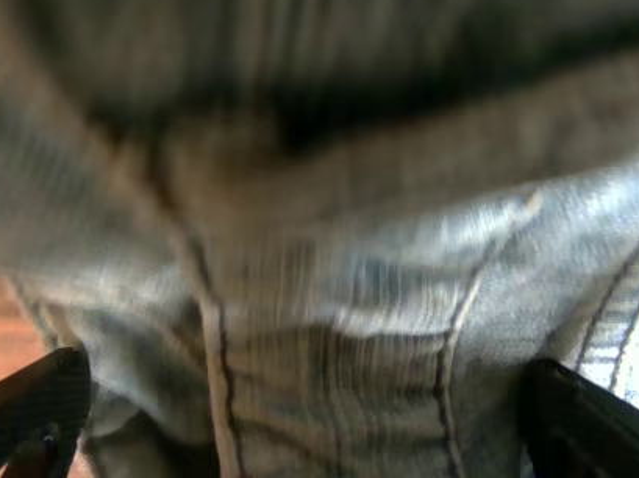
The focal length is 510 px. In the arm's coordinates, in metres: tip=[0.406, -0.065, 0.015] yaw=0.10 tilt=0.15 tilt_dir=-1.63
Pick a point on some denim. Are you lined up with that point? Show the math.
Denim: at (310, 299)
Spot straight below the gripper: (307, 316)
Offset right in the image ≈ 0.001 m
Offset up in the image ≈ 0.003 m
Image right, in the arm's axes = (cos(yaw), sin(yaw)) = (cos(0.10), sin(0.10)) = (0.995, 0.100)
Image up, in the arm's axes = (-sin(yaw), cos(yaw)) = (-0.100, 0.995)
Move = offset right * image right + offset up * image up = 0.001 * (0.995, 0.100) + 0.003 * (-0.100, 0.995) = (0.001, 0.003) m
Goal = tip + move = (0.406, -0.065) + (0.001, 0.003) = (0.407, -0.062) m
Length of the move = sqrt(0.001^2 + 0.003^2) = 0.003 m
Lined up (within 0.02 m)? 0.003 < 0.02, so yes
